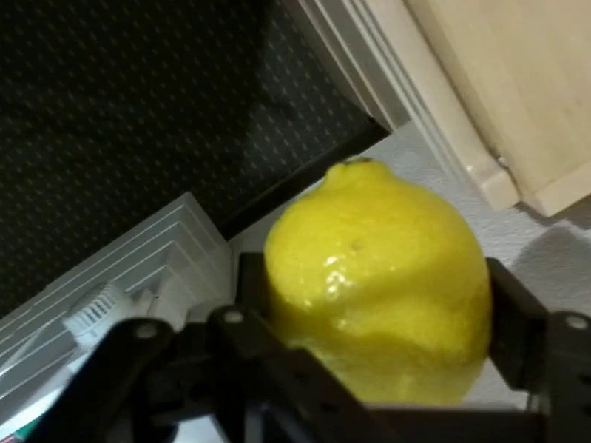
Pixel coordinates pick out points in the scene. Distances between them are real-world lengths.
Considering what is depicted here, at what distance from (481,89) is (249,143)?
78.0 centimetres

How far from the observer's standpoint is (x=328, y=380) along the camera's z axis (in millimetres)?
94

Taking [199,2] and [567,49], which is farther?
[199,2]

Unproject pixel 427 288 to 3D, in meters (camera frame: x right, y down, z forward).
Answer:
(0.033, 0.016, 0.135)

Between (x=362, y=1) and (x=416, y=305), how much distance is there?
238 mm

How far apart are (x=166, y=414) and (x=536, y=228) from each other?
1.535ft

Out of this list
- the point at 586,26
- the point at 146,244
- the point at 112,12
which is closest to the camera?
the point at 586,26

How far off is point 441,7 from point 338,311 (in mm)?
208

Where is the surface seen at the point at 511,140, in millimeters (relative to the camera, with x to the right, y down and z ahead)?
(121, -45, 311)

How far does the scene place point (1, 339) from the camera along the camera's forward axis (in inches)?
32.15

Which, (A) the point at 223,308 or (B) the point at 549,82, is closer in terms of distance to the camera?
(A) the point at 223,308

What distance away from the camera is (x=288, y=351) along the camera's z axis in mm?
102

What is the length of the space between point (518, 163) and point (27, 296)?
3.604 ft

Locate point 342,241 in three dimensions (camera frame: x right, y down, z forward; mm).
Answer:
(12, 5, 137)

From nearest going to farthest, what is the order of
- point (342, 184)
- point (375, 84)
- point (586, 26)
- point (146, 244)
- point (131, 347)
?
point (131, 347), point (342, 184), point (586, 26), point (375, 84), point (146, 244)

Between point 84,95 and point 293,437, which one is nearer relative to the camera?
point 293,437

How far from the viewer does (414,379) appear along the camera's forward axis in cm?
13.5

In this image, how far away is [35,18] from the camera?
0.948 meters

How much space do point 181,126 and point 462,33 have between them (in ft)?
2.657

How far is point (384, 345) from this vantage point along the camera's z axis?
0.437 ft

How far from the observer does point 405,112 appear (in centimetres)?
42.1

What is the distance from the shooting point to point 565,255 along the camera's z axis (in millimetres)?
462

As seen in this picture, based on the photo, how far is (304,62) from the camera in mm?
1004
